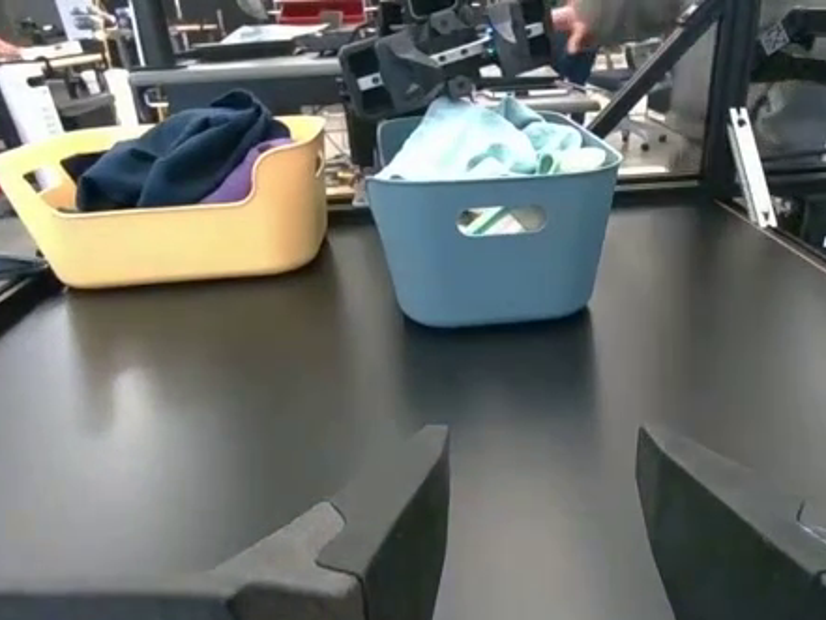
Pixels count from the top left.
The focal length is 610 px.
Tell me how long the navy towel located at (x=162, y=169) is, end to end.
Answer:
7.1 in
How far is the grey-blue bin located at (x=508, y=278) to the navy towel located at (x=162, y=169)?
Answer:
12.4 in
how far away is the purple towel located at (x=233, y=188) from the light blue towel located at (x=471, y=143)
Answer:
8.7 in
